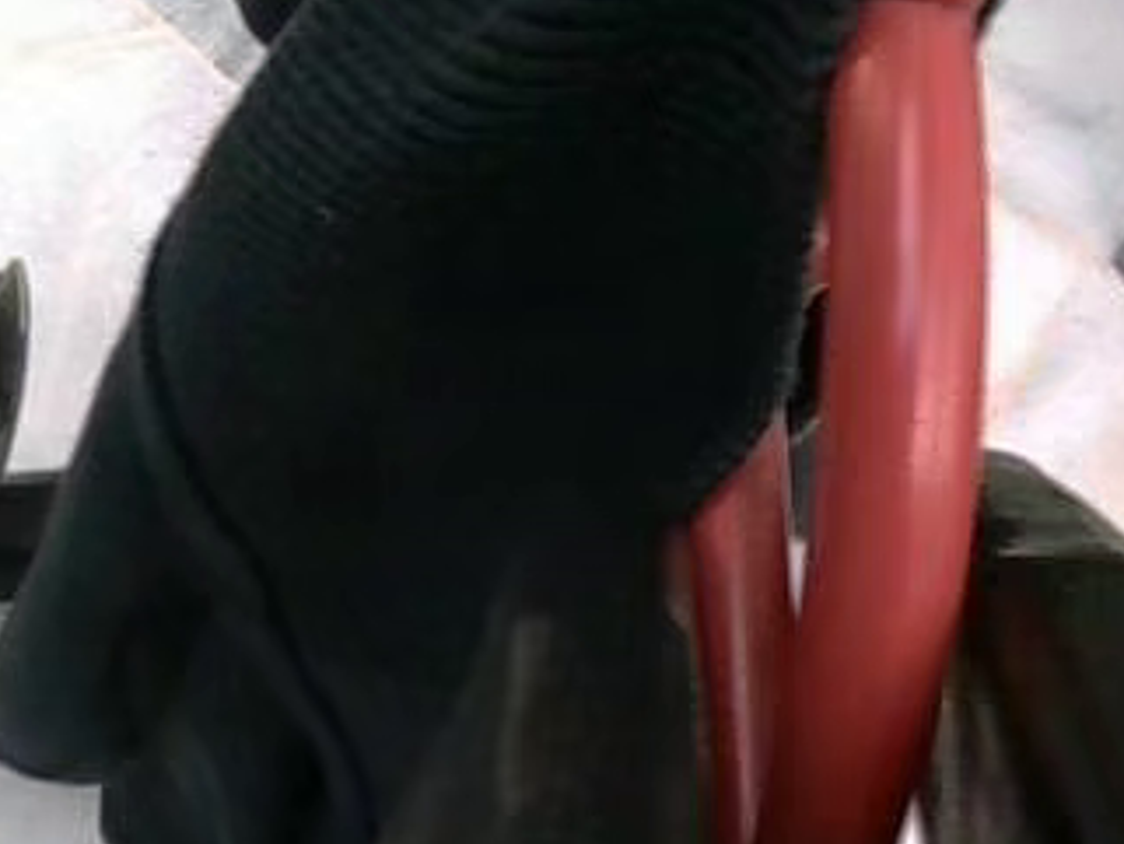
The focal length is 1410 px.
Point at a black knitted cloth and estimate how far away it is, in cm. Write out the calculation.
Location: (481, 253)
Opposite edges: (269, 61), (737, 457)
Size in the image = sqrt((737 - 269)^2 + (457 - 61)^2) = 613 px
Real size: about 3.9 cm
Depth = focal length * real size / size in the image = 1410 * 3.9 / 613 = 9.0 cm
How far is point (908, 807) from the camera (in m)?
0.08
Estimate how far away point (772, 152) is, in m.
0.07
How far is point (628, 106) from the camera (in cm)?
7.8
